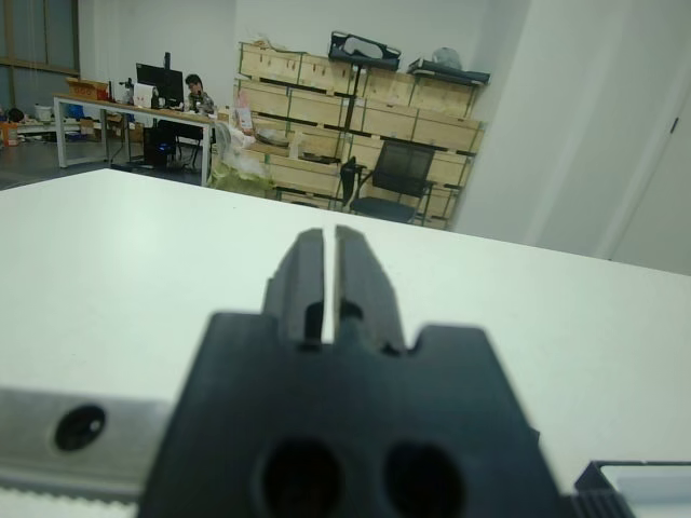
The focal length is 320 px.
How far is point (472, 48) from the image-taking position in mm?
2987

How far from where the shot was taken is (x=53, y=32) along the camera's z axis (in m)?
3.679

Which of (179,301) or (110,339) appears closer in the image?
(110,339)

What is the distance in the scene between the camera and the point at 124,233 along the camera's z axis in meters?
0.386

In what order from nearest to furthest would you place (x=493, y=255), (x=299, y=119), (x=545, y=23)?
1. (x=493, y=255)
2. (x=545, y=23)
3. (x=299, y=119)

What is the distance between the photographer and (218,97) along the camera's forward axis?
3735mm

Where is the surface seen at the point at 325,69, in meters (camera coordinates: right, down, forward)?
(-0.010, -1.726, 2.879)

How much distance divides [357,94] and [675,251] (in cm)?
258.8

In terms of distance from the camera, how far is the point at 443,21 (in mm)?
2951

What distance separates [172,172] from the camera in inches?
135.42

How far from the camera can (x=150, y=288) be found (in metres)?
0.289

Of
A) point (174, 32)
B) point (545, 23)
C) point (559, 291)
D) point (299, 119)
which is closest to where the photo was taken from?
point (559, 291)

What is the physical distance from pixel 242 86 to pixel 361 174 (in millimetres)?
1421

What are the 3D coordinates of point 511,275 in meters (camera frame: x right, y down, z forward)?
(0.293, 0.025, 0.505)

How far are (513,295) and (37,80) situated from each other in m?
5.438

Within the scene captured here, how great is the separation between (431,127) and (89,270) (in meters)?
2.913

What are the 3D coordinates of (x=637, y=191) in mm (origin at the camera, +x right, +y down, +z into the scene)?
(2209, -489, 2217)

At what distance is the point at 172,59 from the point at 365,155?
2.683m

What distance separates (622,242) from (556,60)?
1.388 m

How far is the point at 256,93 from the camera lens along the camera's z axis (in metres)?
2.967

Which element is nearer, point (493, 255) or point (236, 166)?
point (493, 255)

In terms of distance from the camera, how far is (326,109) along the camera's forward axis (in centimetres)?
291.7

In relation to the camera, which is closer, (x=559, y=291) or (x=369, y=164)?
(x=559, y=291)
